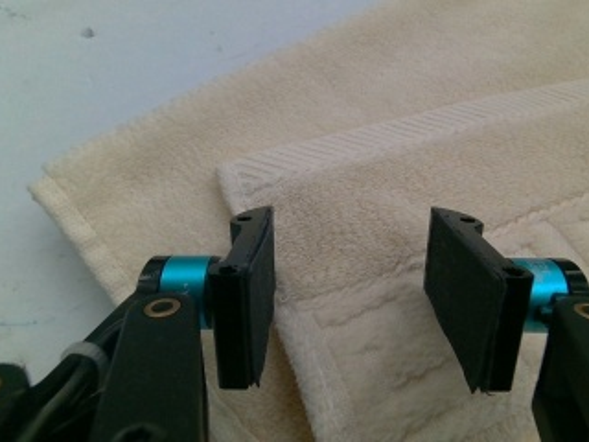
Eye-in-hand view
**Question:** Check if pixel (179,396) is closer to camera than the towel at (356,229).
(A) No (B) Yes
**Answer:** B

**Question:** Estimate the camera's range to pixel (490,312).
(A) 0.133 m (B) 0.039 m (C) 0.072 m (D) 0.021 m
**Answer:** C

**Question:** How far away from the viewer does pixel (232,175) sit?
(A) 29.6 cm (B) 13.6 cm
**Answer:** B

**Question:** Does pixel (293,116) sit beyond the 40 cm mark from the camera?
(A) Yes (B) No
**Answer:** B

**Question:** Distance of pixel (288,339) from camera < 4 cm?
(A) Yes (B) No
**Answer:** B

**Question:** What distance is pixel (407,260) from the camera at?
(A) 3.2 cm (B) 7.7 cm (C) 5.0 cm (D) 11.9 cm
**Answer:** D

